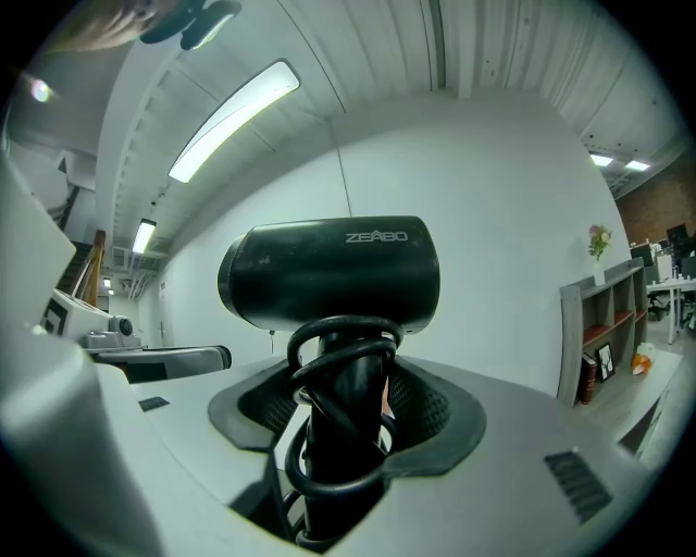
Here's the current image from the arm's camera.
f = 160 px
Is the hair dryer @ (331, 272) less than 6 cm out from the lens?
no
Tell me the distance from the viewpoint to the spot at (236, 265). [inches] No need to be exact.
approx. 4 in
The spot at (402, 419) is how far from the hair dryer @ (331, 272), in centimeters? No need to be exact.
approx. 10 cm
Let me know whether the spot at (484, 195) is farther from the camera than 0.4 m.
yes
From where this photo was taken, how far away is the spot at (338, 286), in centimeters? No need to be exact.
approx. 9 cm
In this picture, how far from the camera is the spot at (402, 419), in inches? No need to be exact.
approx. 3 in
